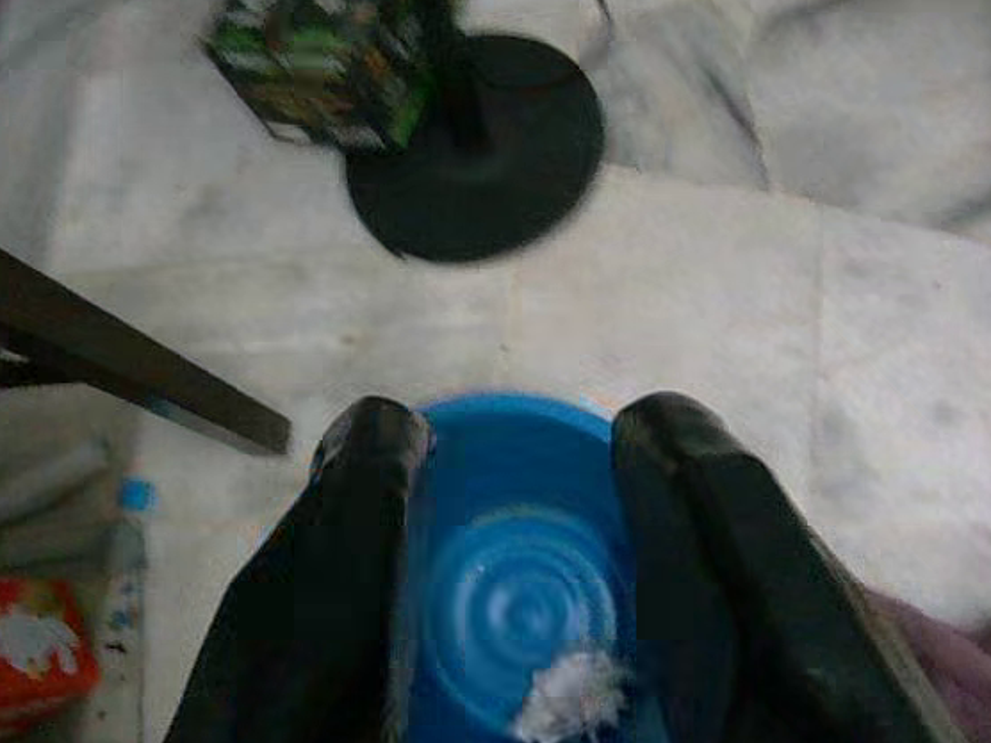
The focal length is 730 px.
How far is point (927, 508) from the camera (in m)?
0.596
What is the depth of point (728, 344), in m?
0.663
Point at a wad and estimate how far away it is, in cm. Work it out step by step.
Location: (571, 695)
Edges: (533, 680), (618, 722)
Apparent size = √((618 − 533)² + (722 − 680)²) = 95 px
Real size ≈ 7.3 cm
Distance = focal length × real size / apparent size = 730 × 7.3 / 95 = 56.1 cm
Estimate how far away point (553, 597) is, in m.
0.630
